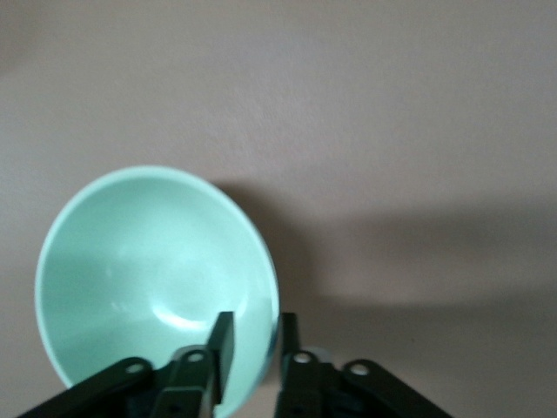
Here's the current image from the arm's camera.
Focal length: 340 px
how far is the spot at x=224, y=397 from the green bowl at x=148, y=260 in real life
In mm, please.
92
How far does the green bowl at x=148, y=260 lie from the point of view of this shot? In mm, please.
207
Please tell me the depth of the spot at x=147, y=68 as seen from the camera. In mm, please.
215
Next: the spot at x=42, y=165 or the spot at x=312, y=14, which is closer to the camera?
spot at x=312, y=14
Judging by depth only, is the spot at x=224, y=397 nearer to the viewer than the spot at x=269, y=98? Yes or no?
yes
